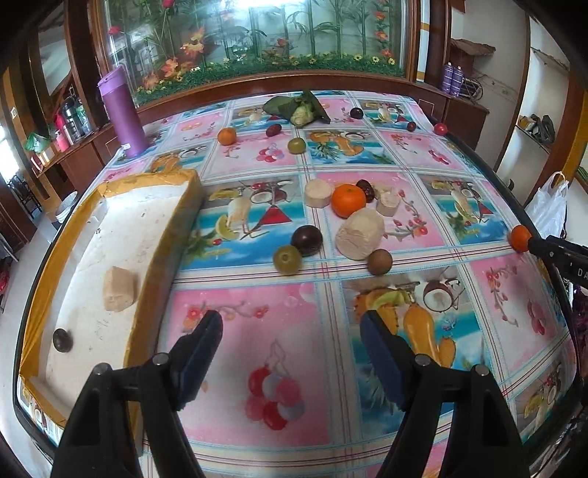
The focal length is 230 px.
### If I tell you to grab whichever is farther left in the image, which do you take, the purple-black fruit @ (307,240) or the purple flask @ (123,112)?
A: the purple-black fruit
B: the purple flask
B

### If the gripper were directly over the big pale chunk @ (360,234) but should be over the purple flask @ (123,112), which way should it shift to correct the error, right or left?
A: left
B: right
A

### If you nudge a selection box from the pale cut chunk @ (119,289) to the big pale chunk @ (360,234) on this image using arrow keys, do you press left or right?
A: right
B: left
A

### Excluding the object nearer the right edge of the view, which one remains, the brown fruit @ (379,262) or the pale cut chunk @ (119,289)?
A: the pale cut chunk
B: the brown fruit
A

